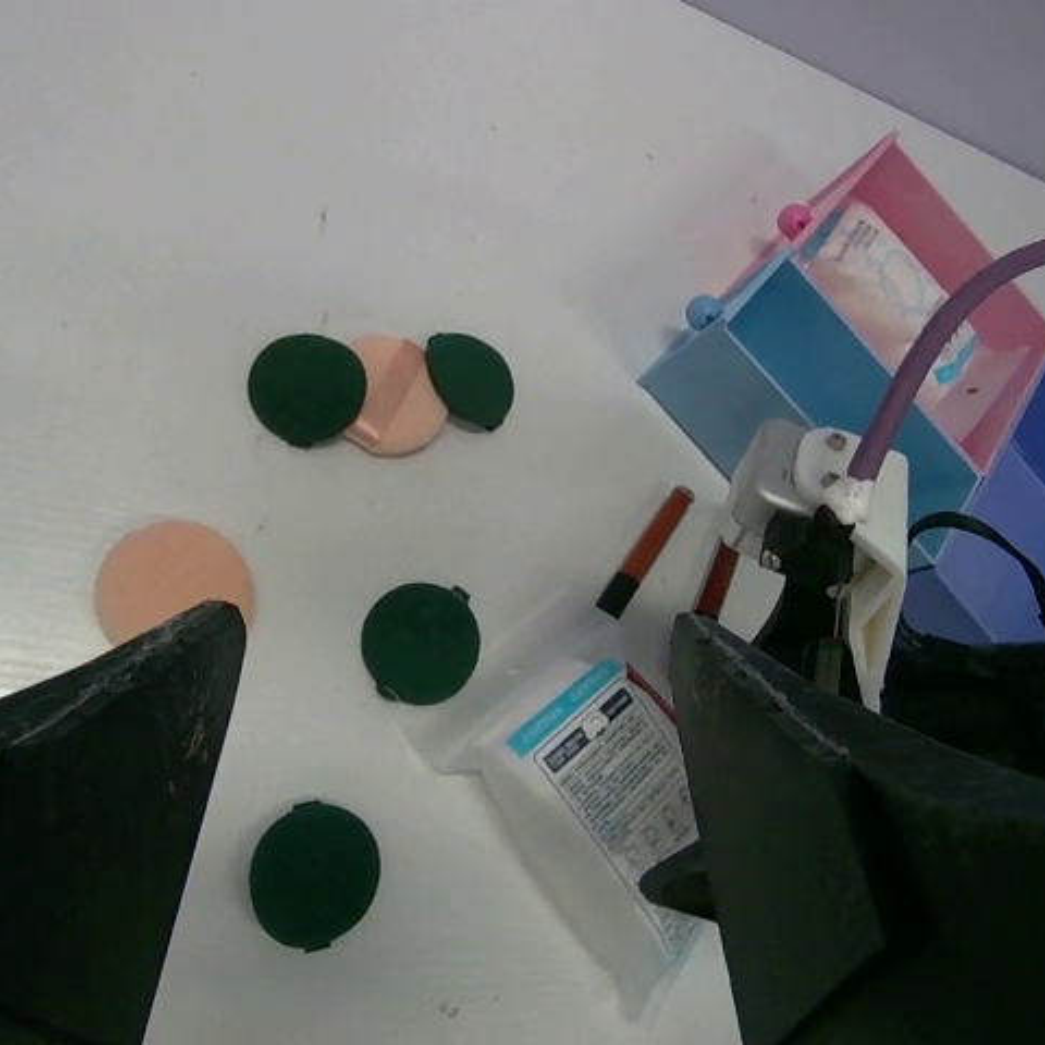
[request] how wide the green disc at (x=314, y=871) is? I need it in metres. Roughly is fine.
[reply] Around 0.05 metres
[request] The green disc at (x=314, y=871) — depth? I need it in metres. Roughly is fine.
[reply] Around 0.33 metres
